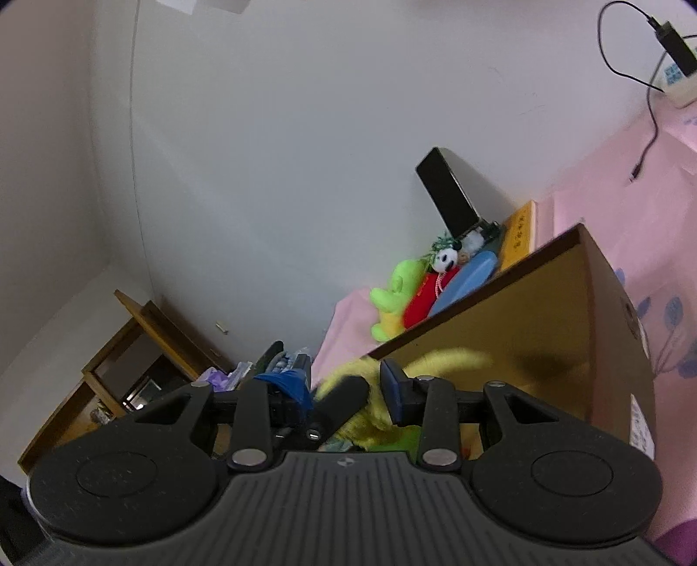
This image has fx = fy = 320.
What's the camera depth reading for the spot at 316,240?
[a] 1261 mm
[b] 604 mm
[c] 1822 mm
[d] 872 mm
[d] 872 mm
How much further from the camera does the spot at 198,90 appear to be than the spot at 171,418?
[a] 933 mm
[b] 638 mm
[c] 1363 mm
[b] 638 mm
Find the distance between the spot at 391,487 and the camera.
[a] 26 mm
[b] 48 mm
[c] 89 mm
[b] 48 mm
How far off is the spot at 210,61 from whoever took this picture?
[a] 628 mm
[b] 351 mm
[a] 628 mm
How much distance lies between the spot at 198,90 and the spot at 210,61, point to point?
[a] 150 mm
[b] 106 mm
[b] 106 mm
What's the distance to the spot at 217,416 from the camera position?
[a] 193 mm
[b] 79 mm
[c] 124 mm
[b] 79 mm
